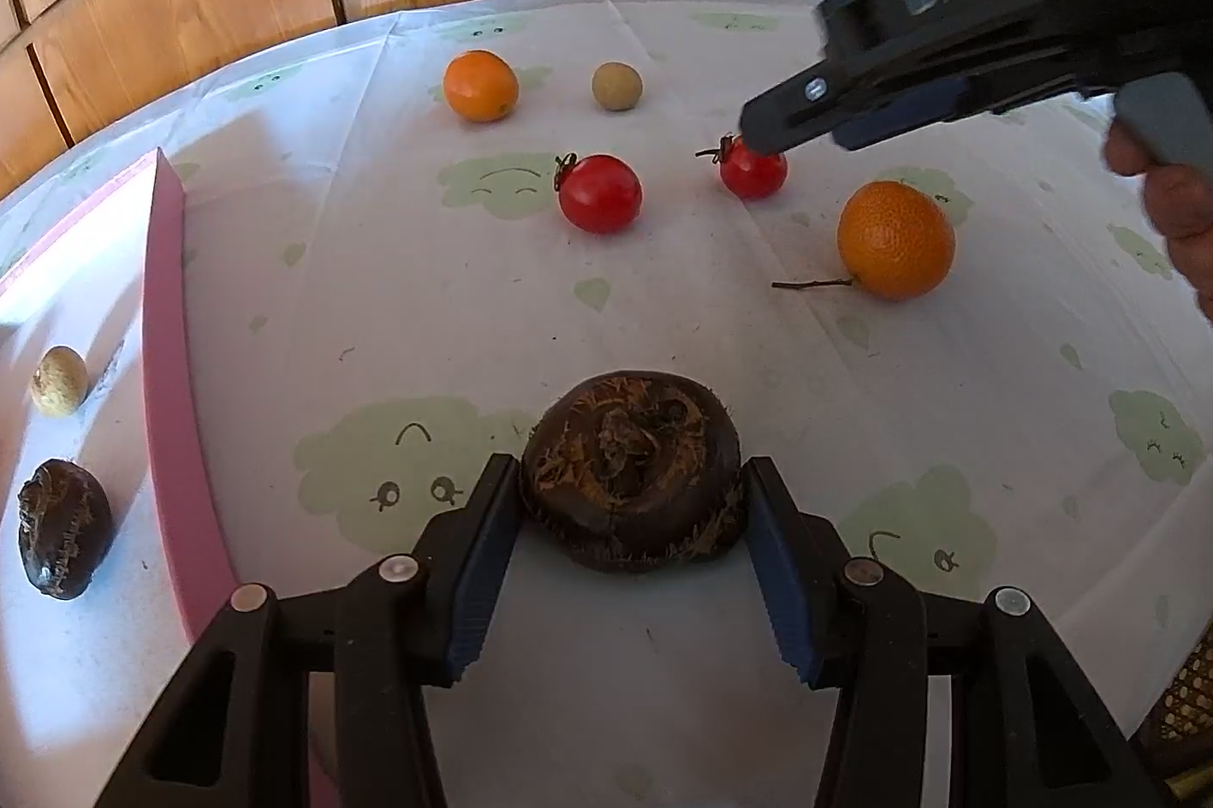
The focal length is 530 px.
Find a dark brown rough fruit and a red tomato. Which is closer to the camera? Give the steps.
Dark brown rough fruit: at (634, 461), depth ≈ 10.5 cm
Red tomato: at (597, 191), depth ≈ 17.0 cm
Comparison: 10.5 < 17.0
Closer to the camera: dark brown rough fruit
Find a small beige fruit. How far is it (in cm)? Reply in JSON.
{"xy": [615, 83], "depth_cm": 23.1}
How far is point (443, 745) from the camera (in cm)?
8.1
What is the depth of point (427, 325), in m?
0.15
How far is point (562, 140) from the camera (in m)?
0.22
